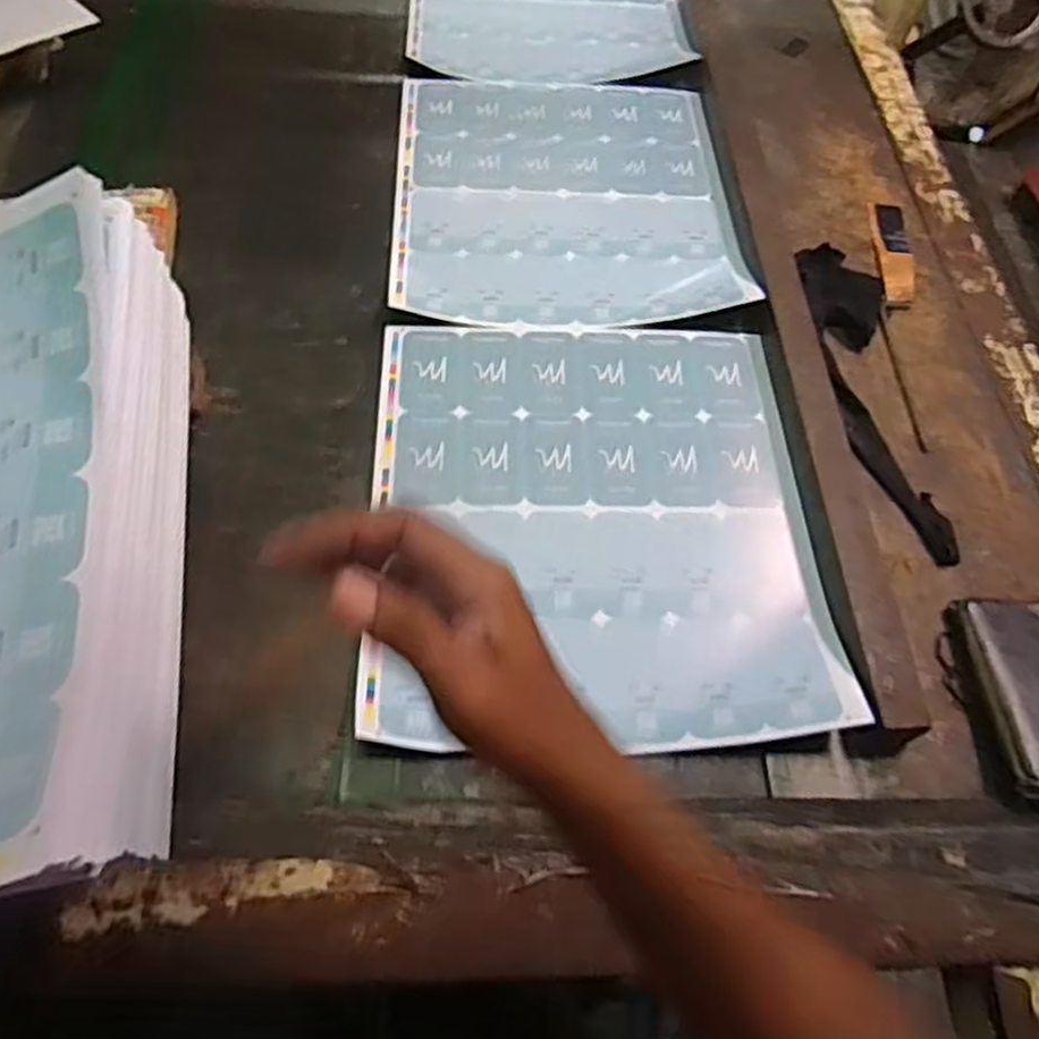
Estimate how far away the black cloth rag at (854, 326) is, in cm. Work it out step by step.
Edge pixels: (837, 248), (932, 557)
Physical size ~ 30.1 cm
Size in the image = sqrt((932 - 837)**2 + (557 - 248)**2) = 323 px
Focal length ~ 860 px
Distance from the camera = focal length * physical size / size in the image = 860 * 30.1 / 323 = 80.1 cm
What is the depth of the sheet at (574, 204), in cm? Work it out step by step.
Edge pixels: (387, 281), (762, 293)
Physical size ~ 40.8 cm
Size in the image = sqrt((762 - 387)**2 + (293 - 281)**2) = 375 px
Distance from the camera = focal length * physical size / size in the image = 860 * 40.8 / 375 = 93.6 cm
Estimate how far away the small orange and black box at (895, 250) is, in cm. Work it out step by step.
Edge pixels: (885, 204), (903, 308)
Physical size ~ 11.4 cm
Size in the image = sqrt((903 - 885)**2 + (308 - 204)**2) = 106 px
Distance from the camera = focal length * physical size / size in the image = 860 * 11.4 / 106 = 92.5 cm
